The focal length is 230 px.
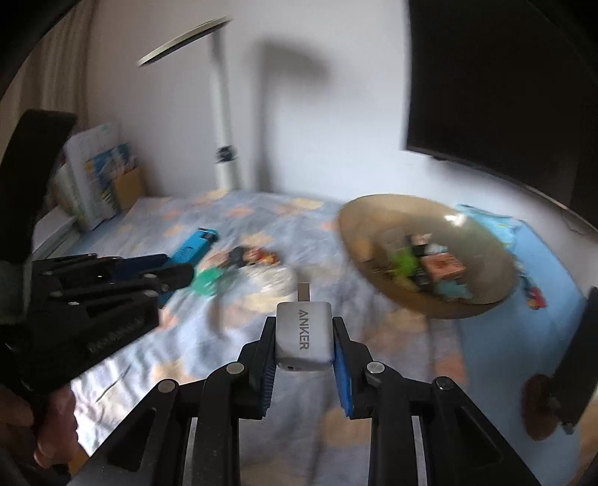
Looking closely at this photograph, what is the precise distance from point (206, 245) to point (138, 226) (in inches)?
17.39

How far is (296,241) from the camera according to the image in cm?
37.8

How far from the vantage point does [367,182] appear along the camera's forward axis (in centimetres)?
45.4

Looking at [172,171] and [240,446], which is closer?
[240,446]

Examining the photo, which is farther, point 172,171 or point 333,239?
point 172,171

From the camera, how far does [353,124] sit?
15.20 inches

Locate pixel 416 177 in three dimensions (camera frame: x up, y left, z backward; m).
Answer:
(0.182, -0.243, -0.414)

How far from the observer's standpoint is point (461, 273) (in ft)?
0.916

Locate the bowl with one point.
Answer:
(482, 299)

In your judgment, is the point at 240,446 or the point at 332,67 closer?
the point at 240,446

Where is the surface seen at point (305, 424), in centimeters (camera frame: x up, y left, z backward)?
(-13.5, -0.4, -16.0)

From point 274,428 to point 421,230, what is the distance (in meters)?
0.369

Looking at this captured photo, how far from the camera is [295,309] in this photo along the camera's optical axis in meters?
0.107

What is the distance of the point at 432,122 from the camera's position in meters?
0.264

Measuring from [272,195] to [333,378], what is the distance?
1.196ft

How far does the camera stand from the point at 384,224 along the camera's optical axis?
370 mm

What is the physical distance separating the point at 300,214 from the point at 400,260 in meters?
0.222

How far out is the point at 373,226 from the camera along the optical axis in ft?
1.192

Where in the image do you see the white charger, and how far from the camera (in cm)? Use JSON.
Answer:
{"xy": [304, 337], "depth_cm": 9.8}
